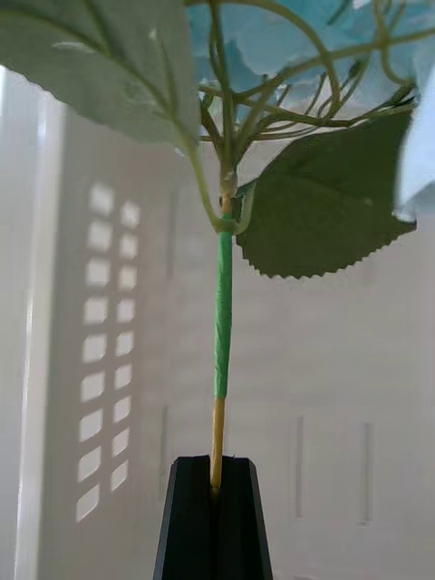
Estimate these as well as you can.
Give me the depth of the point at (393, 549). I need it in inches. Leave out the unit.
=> 9.7
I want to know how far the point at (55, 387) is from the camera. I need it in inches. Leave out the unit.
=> 8.1
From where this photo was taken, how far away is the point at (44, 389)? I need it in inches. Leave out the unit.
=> 7.9
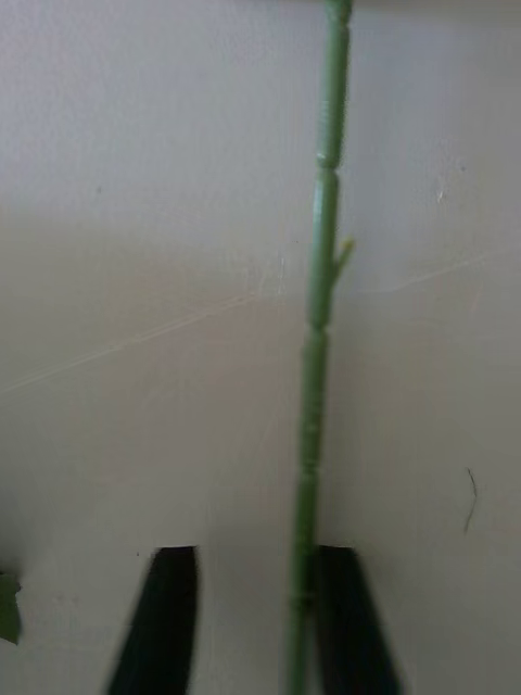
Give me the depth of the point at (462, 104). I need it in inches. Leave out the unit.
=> 3.9
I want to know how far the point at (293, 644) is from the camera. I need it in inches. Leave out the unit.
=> 4.4
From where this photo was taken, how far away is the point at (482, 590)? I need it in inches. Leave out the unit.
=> 4.1
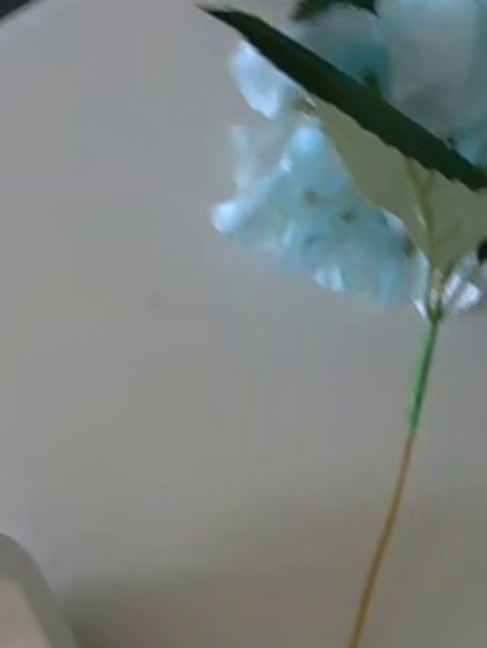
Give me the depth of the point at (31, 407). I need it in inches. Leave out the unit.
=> 13.7
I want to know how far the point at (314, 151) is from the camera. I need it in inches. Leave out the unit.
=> 12.6
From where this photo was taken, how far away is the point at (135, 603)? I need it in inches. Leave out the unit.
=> 12.9
